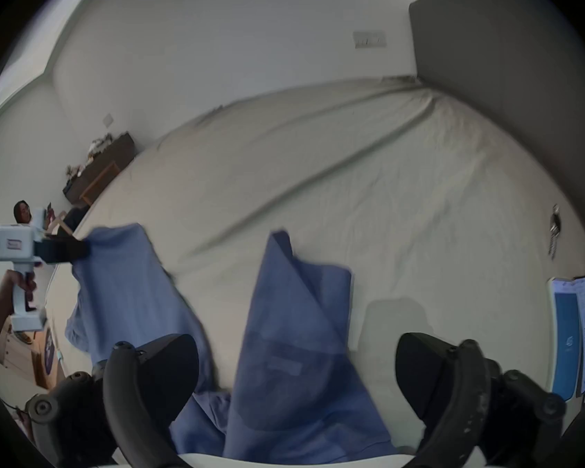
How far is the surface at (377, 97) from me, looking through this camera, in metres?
0.502

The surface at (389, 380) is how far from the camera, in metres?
0.100

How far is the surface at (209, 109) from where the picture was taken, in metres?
1.114

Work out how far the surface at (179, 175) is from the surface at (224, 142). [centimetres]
15.8

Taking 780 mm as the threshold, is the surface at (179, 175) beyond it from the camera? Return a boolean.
false

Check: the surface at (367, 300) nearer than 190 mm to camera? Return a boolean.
true

